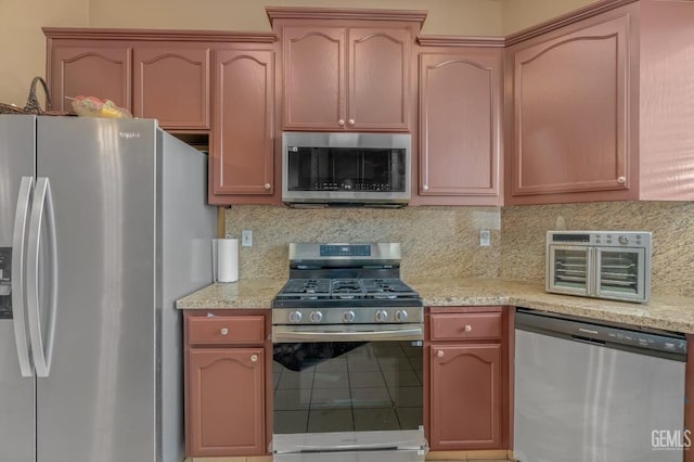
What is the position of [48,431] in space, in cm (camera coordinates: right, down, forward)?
(-129, 86, 140)

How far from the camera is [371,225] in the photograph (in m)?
2.34

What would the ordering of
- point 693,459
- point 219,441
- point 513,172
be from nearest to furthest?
point 693,459 → point 219,441 → point 513,172

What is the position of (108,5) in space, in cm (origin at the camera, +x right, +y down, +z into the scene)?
(-171, -162, 233)

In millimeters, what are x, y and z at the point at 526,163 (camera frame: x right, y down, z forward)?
(1089, -411, 1969)

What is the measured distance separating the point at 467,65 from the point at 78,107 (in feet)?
6.95

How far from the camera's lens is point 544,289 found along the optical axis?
192 centimetres

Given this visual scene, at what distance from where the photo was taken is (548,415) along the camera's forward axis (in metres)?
1.59

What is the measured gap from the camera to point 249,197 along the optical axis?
6.54 ft

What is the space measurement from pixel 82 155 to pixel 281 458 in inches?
66.7

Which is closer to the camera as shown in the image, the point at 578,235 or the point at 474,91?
the point at 578,235

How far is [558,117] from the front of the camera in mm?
1845

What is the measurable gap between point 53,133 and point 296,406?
1.64 meters

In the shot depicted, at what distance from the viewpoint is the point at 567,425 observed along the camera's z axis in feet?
5.02

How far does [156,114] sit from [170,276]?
3.35ft

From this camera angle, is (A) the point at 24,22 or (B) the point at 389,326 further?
(A) the point at 24,22

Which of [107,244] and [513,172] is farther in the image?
[513,172]

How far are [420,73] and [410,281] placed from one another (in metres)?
1.35

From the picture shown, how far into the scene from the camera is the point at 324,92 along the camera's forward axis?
1.97 metres

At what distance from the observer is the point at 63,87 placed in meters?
1.89

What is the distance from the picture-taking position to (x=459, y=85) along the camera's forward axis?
202 centimetres

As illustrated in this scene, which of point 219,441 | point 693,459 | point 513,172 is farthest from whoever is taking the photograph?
point 513,172

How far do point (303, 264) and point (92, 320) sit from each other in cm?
115
